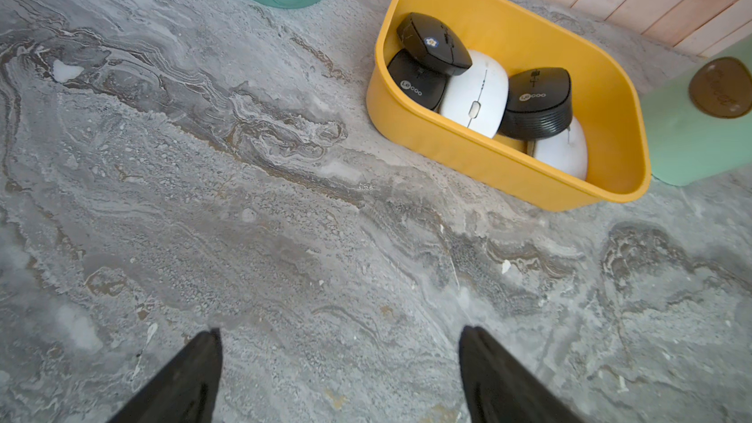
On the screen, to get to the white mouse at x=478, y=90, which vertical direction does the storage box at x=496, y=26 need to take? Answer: down
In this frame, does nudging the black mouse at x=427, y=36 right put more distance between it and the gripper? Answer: yes
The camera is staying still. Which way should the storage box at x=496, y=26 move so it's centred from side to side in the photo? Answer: left
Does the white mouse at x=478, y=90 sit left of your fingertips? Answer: no
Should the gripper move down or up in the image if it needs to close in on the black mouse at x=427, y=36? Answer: up
